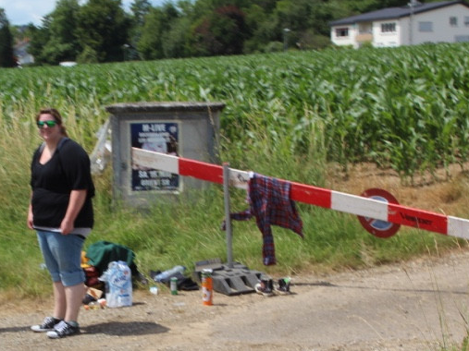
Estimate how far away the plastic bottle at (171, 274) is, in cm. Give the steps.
Edges: (152, 278), (185, 269)
Physical size ≈ 34.7 cm
Apparent size = sqrt((185 - 152)^2 + (278 - 269)^2) = 34 px
Focal length ≈ 980 px
Distance = focal length * physical size / apparent size = 980 * 34.7 / 34 = 1000.2 cm
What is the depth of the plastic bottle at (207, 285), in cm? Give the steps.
Edges: (206, 269), (208, 305)
Physical size ≈ 33.7 cm
Apparent size = sqrt((208 - 206)^2 + (305 - 269)^2) = 36 px
Distance = focal length * physical size / apparent size = 980 * 33.7 / 36 = 917.4 cm
